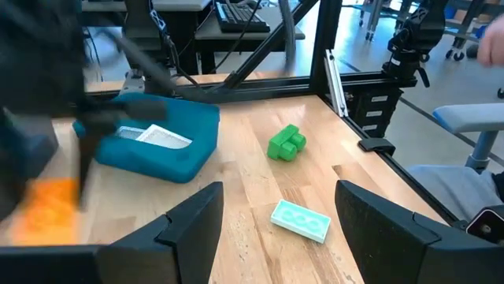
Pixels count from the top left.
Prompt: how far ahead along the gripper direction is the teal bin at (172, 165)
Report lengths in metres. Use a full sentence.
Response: The approach-axis offset between the TCP and the teal bin at (172, 165) is 0.206 m.

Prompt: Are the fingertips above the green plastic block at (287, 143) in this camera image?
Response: No.

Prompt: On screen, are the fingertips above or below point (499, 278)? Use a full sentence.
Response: The fingertips appear above point (499, 278) in the photo.

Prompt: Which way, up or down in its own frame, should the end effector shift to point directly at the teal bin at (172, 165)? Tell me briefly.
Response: Move down.

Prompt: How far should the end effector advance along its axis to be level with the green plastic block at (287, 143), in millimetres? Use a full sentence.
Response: Counting only the direction the gripper points, the green plastic block at (287, 143) is ahead of the jaw tips by 278 mm.

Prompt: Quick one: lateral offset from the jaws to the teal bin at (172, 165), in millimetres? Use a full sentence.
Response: The side offset from the fingertips to the teal bin at (172, 165) works out to 118 mm to the left.

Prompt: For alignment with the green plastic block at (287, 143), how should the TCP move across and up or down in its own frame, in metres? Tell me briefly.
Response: It's 0.041 m to the right and 0.078 m down.

